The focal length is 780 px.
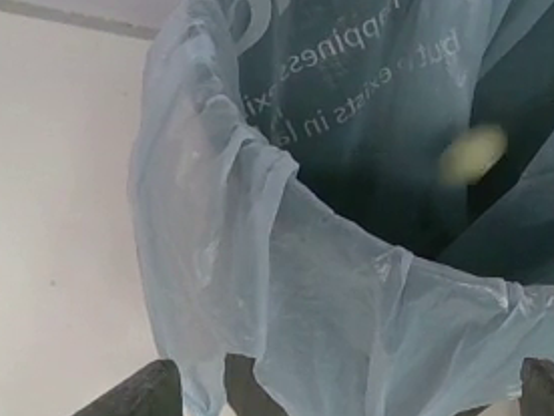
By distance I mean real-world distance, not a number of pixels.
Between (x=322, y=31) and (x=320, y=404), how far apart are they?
19.5 centimetres

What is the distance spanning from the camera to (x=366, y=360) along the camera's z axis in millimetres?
279

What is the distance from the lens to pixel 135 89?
0.646 meters

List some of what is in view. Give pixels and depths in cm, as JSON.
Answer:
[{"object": "round black bin", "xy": [456, 141], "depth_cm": 43.5}]

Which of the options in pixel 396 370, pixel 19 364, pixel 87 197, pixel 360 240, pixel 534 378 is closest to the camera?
pixel 534 378

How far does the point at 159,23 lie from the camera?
27.36 inches

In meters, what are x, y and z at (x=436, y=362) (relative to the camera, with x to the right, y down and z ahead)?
(0.055, 0.053, 0.263)

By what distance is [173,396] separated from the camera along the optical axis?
0.468ft

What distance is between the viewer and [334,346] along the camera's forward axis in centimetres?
28.5

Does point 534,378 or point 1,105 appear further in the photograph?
point 1,105

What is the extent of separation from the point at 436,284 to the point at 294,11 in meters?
0.190

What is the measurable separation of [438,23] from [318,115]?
0.080m

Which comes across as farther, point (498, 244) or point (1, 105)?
point (1, 105)

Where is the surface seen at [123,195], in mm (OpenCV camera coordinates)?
(-110, -7, 583)

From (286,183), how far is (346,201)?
0.228 m

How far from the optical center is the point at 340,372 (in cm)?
29.2

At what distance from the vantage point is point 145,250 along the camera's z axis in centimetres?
30.7

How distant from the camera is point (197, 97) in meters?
0.275
